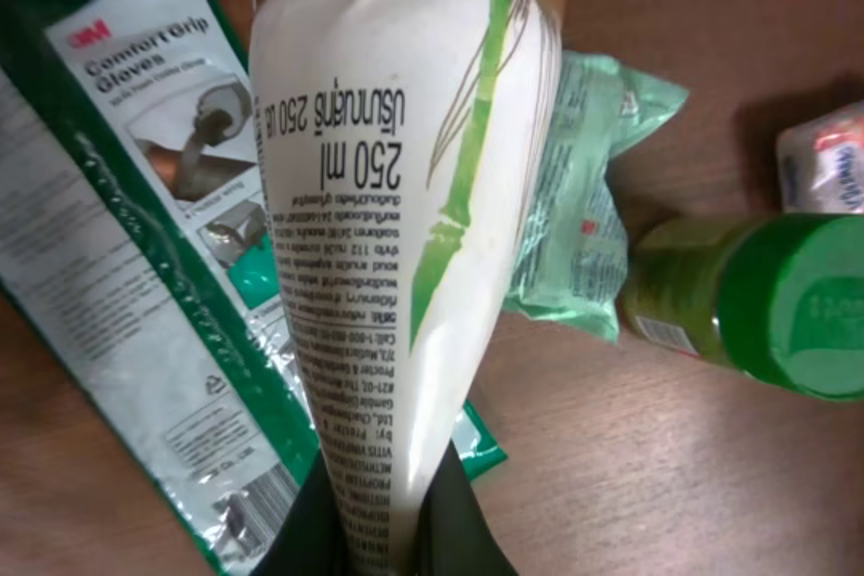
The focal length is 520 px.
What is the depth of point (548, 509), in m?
0.263
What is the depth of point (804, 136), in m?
0.241
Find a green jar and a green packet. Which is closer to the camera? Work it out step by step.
Green jar: at (752, 293), depth ≈ 18.1 cm
Green packet: at (618, 103), depth ≈ 20.8 cm
Depths: 18.1 < 20.8
Answer: green jar
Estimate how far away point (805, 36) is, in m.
0.259
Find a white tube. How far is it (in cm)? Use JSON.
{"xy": [405, 85], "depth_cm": 5.9}
